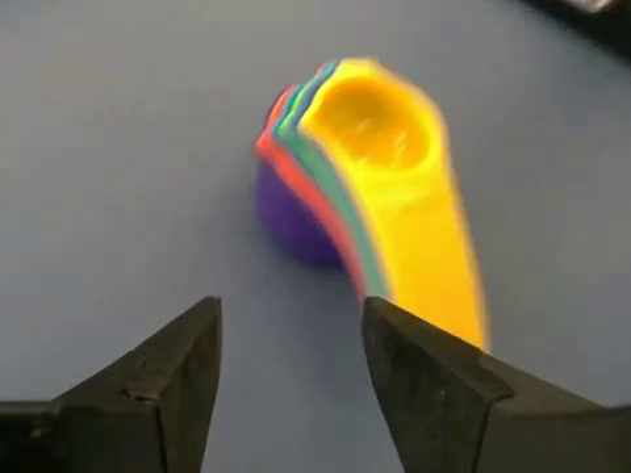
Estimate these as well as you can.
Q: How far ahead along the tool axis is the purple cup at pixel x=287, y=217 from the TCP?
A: About 9.0 centimetres
